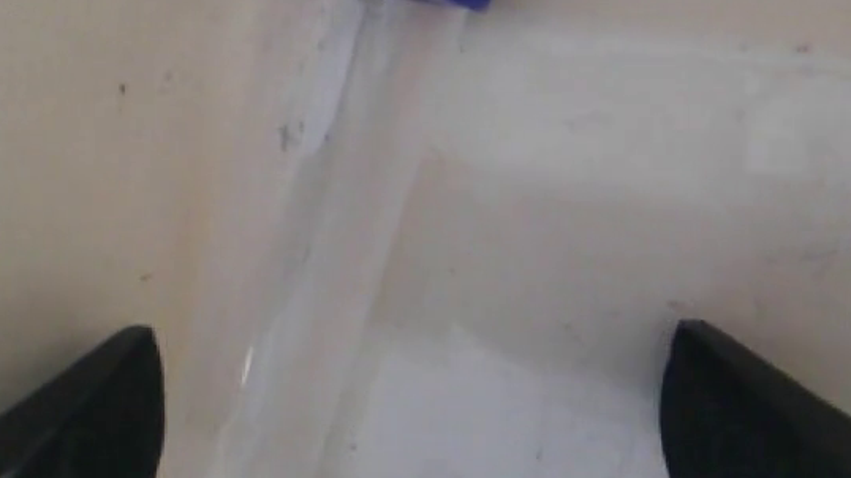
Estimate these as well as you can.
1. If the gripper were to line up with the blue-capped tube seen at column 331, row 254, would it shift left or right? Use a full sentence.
With the gripper as reference, the blue-capped tube seen at column 331, row 254 sits to the left.
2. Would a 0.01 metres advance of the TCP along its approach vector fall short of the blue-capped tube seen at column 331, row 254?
Yep
